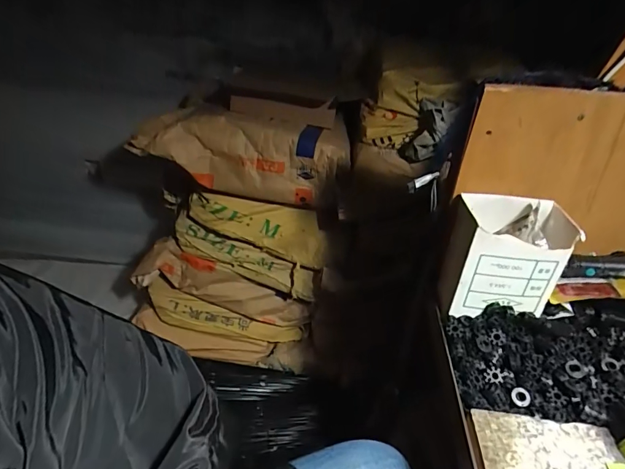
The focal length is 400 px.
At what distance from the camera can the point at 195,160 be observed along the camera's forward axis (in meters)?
0.99

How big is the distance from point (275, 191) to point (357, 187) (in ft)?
0.70

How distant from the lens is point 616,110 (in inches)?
17.80

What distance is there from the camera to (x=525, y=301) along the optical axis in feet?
1.65

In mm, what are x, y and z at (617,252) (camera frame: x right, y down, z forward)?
(411, 24, 541)

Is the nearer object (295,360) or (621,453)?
(621,453)

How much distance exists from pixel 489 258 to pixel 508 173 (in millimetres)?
116

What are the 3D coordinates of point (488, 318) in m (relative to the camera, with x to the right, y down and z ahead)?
(0.220, 0.105, 0.501)

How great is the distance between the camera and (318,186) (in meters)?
1.01

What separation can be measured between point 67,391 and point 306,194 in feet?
2.73

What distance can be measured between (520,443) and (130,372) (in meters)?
0.35

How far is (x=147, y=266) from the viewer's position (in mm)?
1254

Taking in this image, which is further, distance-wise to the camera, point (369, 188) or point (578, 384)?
point (369, 188)

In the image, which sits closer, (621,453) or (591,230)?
(621,453)

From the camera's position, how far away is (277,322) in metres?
1.31

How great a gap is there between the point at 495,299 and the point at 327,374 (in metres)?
0.88

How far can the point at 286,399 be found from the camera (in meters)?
1.17

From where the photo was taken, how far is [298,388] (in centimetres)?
121.6

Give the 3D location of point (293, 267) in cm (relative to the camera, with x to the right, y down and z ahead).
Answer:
(-5.4, 9.4, 112.8)

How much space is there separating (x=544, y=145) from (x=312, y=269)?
0.71 m

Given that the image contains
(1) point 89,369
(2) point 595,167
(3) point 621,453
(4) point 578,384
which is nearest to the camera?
(1) point 89,369

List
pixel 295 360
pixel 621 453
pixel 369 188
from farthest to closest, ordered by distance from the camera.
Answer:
pixel 295 360 > pixel 369 188 > pixel 621 453

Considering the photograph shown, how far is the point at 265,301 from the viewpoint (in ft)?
4.18
